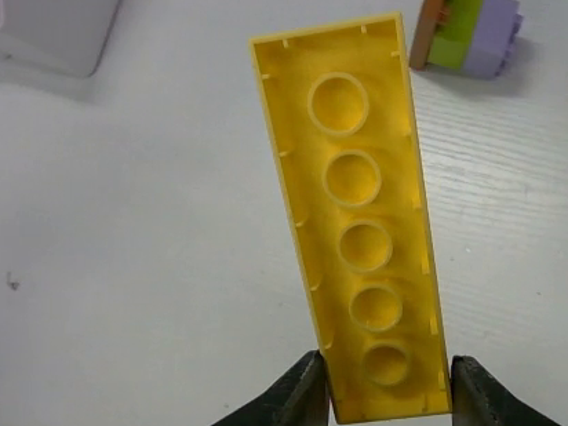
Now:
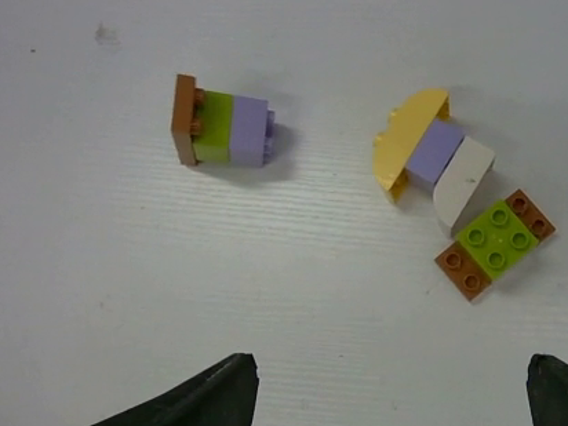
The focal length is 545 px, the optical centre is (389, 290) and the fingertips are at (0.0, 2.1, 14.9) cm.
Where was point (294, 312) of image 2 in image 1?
[496, 237]
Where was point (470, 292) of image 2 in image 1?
out of view
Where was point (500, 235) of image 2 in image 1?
out of view
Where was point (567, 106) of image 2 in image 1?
out of view
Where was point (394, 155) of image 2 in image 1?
out of view
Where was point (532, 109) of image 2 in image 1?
out of view
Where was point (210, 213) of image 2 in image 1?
[426, 120]
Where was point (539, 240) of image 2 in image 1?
out of view
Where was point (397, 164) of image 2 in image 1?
out of view
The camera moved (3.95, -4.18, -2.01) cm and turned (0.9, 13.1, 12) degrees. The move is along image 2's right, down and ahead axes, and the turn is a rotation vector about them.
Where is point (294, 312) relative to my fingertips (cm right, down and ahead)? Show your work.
In image 1: (496, 237)
Lens distortion: small
With the camera's turn undone = (496, 237) rotated by (-0.9, -13.1, -12) degrees = (359, 239)
Disparity in y = 239 - 312 = -73 px
Pixels from centre = 239 - 290 = -51 px
Depth = (focal length · move down - pixels from centre · move ahead) / disparity = (545 · (-4.18) - (-51) · (-2.01)) / (-73) = (-2278.1 - 102.51) / (-73) = -2380.61 / (-73) = 32.6 cm
Right of the camera = (x - centre x) · depth / focal length = (294 - 389) · 32.6 / 545 = -5.7 cm
Down from the camera = (y - centre y) · depth / focal length = (312 - 290) · 32.6 / 545 = 1.3 cm
Offset = (right, down, depth) - fingertips = (-5.7, 1.3, 32.6) - (0.0, 2.1, 14.9) = (-5.7, -0.8, 17.7) cm
Between the fingers? no
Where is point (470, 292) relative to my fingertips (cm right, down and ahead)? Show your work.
In image 1: out of view, so can't triangulate
Depth ≈ 30.5 cm
Right of the camera = (x - centre x) · depth / focal length = (470 - 389) · 30.5 / 545 = 4.5 cm
Down from the camera = (y - centre y) · depth / focal length = (292 - 290) · 30.5 / 545 = 0.1 cm
Offset = (right, down, depth) - fingertips = (4.5, 0.1, 30.5) - (0.0, 2.1, 14.9) = (4.5, -2.0, 15.6) cm
Between the fingers? no
